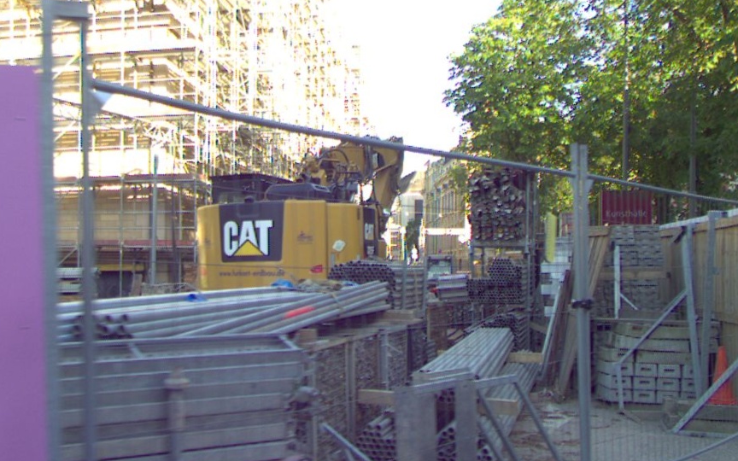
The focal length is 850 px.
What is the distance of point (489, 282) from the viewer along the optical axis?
13.2m

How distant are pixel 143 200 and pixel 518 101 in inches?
539

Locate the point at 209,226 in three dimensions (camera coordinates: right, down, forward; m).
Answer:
(-2.60, -0.06, 13.54)

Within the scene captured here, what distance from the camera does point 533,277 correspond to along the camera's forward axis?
14.5 metres

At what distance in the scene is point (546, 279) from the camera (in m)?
12.4

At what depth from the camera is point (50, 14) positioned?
241 cm

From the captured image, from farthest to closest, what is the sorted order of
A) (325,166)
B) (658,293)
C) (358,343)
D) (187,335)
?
(325,166) → (658,293) → (358,343) → (187,335)

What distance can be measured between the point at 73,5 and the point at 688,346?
27.6 feet

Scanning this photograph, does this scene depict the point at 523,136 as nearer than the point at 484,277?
No

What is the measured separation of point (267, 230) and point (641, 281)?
5331mm

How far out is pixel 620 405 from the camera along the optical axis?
924 centimetres

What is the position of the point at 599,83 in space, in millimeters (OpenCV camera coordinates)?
(7464, -4668, 29449)

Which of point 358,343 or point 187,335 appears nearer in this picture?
point 187,335

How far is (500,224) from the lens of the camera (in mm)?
13454

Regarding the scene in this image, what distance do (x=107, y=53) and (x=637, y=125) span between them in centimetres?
2812

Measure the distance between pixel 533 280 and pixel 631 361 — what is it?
5.13m

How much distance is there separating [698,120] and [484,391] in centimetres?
2157

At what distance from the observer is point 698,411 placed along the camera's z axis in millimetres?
8062

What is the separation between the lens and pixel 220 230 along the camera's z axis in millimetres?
13366

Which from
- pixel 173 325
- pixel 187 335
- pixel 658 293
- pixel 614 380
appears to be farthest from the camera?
pixel 658 293

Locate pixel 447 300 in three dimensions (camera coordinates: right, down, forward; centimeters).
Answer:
(118, 106, 1343)

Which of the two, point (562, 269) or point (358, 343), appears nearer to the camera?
point (358, 343)

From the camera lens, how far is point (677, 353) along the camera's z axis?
9402 millimetres
